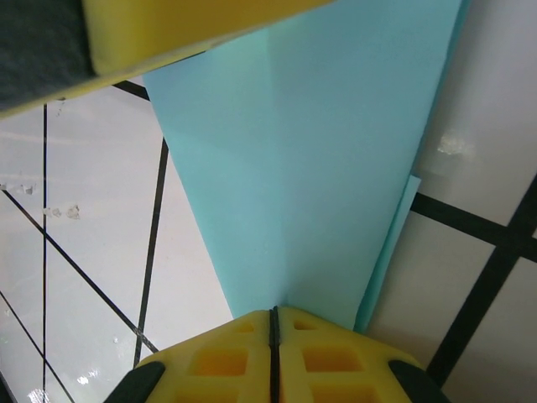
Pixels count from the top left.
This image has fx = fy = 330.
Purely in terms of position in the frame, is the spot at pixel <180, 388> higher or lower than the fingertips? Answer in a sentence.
The spot at pixel <180, 388> is lower in the frame.
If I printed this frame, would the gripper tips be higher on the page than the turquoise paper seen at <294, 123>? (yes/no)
No.
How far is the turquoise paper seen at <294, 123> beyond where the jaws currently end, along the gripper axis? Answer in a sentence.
Looking down the gripper's axis, the fingertips are behind the turquoise paper seen at <294, 123> by 0.012 meters.
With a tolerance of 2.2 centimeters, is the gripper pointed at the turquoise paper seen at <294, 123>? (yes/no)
no
